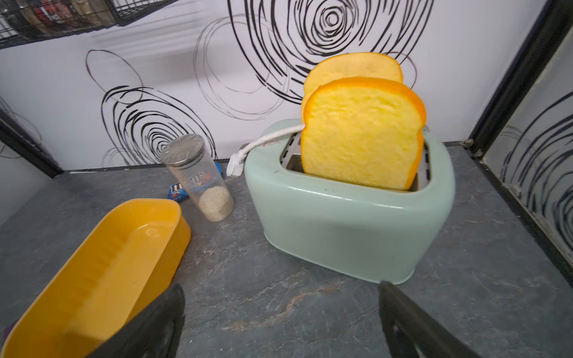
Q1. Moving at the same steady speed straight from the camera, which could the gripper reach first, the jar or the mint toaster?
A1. The mint toaster

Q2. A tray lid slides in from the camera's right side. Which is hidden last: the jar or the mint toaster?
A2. The jar

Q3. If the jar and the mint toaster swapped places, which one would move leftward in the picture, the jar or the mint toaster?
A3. The mint toaster

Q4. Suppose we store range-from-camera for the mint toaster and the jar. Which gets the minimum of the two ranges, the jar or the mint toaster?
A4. The mint toaster

